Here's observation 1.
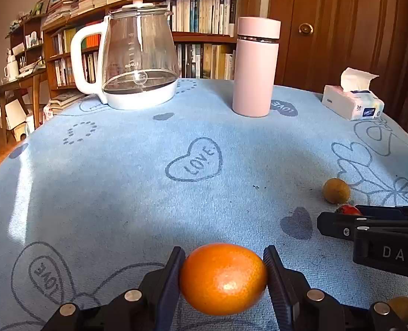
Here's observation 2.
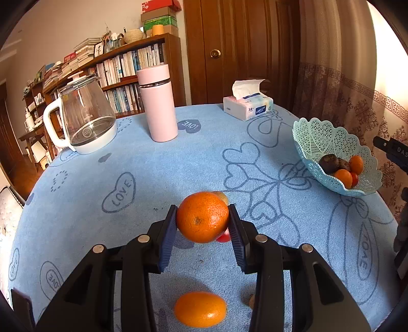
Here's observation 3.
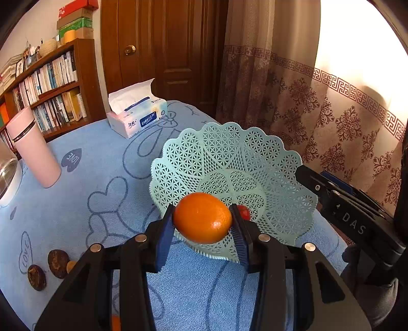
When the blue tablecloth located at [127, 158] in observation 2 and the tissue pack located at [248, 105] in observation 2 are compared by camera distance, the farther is the tissue pack.
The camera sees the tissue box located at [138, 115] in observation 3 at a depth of 0.304 meters.
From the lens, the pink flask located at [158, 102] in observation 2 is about 0.278 meters away.
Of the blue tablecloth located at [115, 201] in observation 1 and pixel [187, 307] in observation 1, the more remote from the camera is the blue tablecloth located at [115, 201] in observation 1.
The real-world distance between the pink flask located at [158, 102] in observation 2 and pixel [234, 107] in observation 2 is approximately 0.212 meters.
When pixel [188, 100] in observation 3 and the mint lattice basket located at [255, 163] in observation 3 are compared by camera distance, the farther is pixel [188, 100] in observation 3.
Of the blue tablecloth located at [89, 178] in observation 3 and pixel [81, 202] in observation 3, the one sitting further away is the blue tablecloth located at [89, 178] in observation 3.
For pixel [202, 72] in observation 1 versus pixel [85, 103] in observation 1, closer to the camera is pixel [85, 103] in observation 1.
